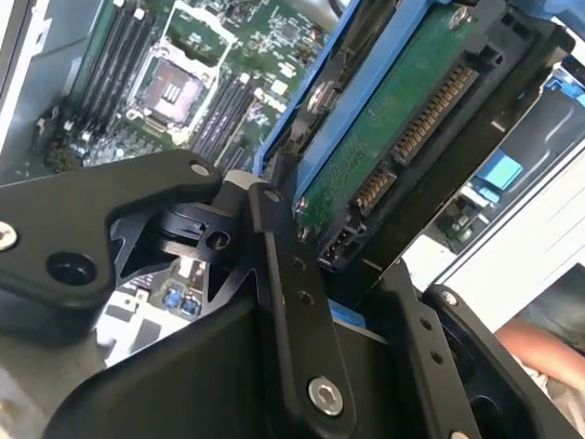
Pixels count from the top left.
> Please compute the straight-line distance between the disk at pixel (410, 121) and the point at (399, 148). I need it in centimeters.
0.7 centimeters
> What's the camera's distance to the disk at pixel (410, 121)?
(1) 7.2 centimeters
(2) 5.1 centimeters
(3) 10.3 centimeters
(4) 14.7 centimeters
(3)
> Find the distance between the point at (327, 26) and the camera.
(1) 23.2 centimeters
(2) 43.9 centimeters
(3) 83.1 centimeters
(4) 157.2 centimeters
(2)
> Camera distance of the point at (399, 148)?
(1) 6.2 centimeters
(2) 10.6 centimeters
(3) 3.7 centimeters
(2)
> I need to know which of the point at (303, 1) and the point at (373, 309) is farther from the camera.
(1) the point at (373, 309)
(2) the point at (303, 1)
(2)
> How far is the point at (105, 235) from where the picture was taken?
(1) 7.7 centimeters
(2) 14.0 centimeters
(1)
